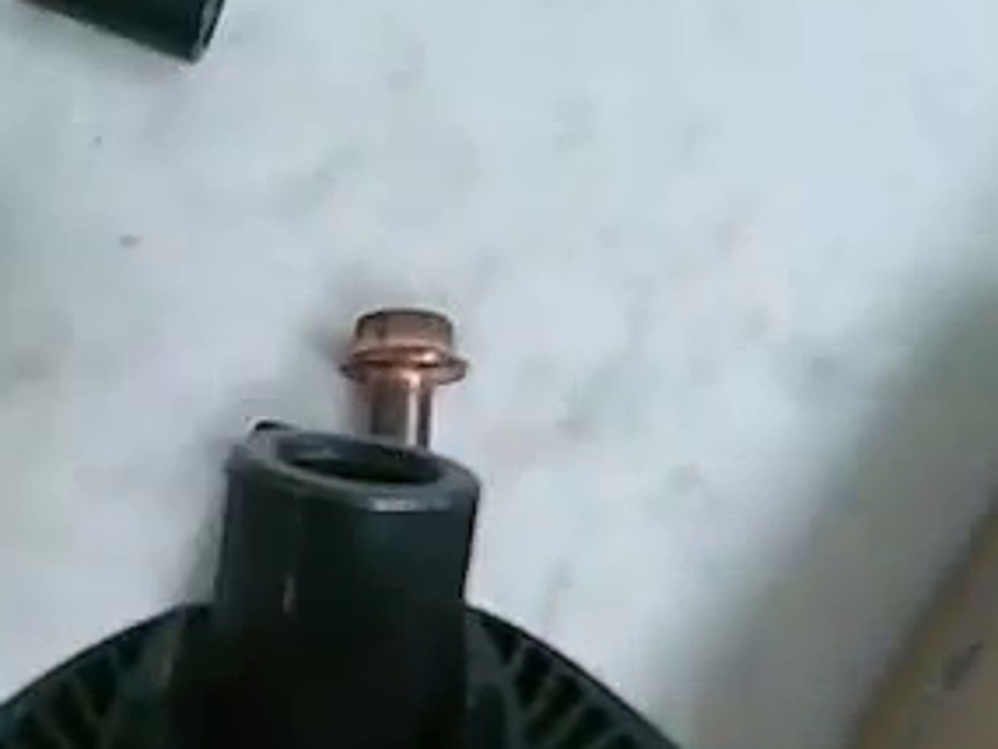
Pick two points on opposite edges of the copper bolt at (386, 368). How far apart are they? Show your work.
Actual size ≈ 1.5 cm
Endpoints: (349, 356), (442, 387)
Apparent size = √((442 - 349)² + (387 - 356)²) = 98 px
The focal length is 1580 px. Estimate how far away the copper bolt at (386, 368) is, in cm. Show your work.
Distance from the camera = focal length · actual size / apparent size = 1580 · 1.5 / 98 = 24.2 cm
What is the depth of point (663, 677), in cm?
25.1
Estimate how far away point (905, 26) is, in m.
0.281
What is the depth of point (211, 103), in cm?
26.3
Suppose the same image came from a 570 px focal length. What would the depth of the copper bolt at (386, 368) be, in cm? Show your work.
Distance from the camera = focal length · actual size / apparent size = 570 · 1.5 / 98 = 8.7 cm
